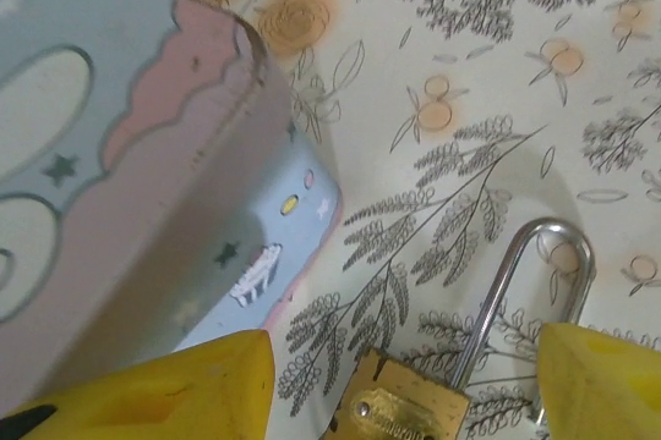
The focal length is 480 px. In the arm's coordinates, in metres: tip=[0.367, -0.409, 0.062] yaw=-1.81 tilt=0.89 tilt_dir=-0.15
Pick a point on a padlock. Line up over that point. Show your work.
Padlock: at (398, 417)
Spot straight below the gripper: (418, 361)
Offset right in the picture ≈ -0.004 m
Offset up in the picture ≈ -0.012 m
Picture right, in the arm's axes = (cos(yaw), sin(yaw)) = (cos(-1.81), sin(-1.81)) = (-0.237, -0.972)
Picture up, in the arm's axes = (-sin(yaw), cos(yaw)) = (0.972, -0.237)
Move = offset right · picture right + offset up · picture up = -0.004 · (-0.237, -0.972) + (-0.012) · (0.972, -0.237) = (-0.011, 0.007) m
Target = tip + move = (0.367, -0.409) + (-0.011, 0.007) = (0.356, -0.402) m
Distance to move = √((-0.011)² + 0.007²) = 0.013 m
Lined up before the move (within 0.02 m)? 0.013 < 0.02, so yes
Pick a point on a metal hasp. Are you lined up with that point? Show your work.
Metal hasp: at (551, 225)
Spot straight below the gripper: (418, 361)
Offset right in the picture ≈ 0.040 m
Offset up in the picture ≈ 0.038 m
Picture right, in the arm's axes = (cos(yaw), sin(yaw)) = (cos(-1.81), sin(-1.81)) = (-0.237, -0.972)
Picture up, in the arm's axes = (-sin(yaw), cos(yaw)) = (0.972, -0.237)
Move = offset right · picture right + offset up · picture up = 0.040 · (-0.237, -0.972) + 0.038 · (0.972, -0.237) = (0.027, -0.048) m
Target = tip + move = (0.367, -0.409) + (0.027, -0.048) = (0.394, -0.457) m
Distance to move = √(0.027² + (-0.048)²) = 0.055 m
Lined up (within 0.02 m)? 0.055 ≥ 0.02, so no
